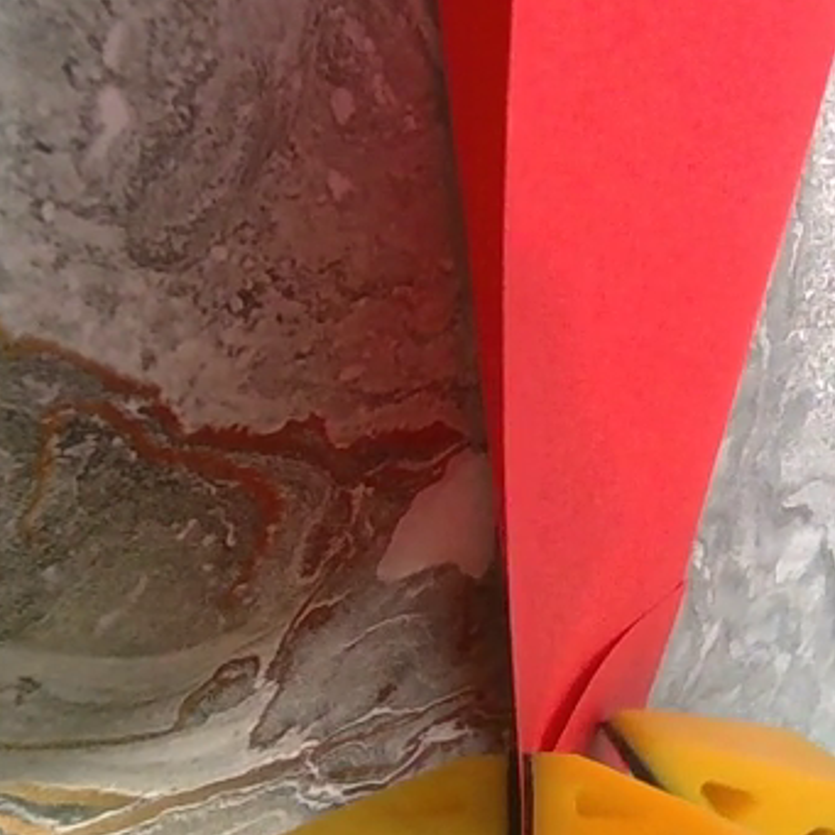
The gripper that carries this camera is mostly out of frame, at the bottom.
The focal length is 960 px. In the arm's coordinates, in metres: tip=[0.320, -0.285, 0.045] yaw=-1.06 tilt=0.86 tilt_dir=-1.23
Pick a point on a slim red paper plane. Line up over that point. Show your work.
Slim red paper plane: pixel (642, 13)
Spot straight below the gripper: (313, 657)
Offset right in the picture: about 0.051 m
Offset up in the picture: about 0.063 m
Picture right, in the arm's axes = (cos(yaw), sin(yaw)) = (cos(-1.06), sin(-1.06)) = (0.489, -0.872)
Picture up, in the arm's axes = (-sin(yaw), cos(yaw)) = (0.872, 0.489)
Move = offset right * picture right + offset up * picture up = 0.051 * (0.489, -0.872) + 0.063 * (0.872, 0.489) = (0.080, -0.014) m
Goal = tip + move = (0.320, -0.285) + (0.080, -0.014) = (0.400, -0.299) m
Distance to move = sqrt(0.080^2 + (-0.014)^2) = 0.081 m
Already lined up (within 0.02 m)? 0.081 >= 0.02, so no
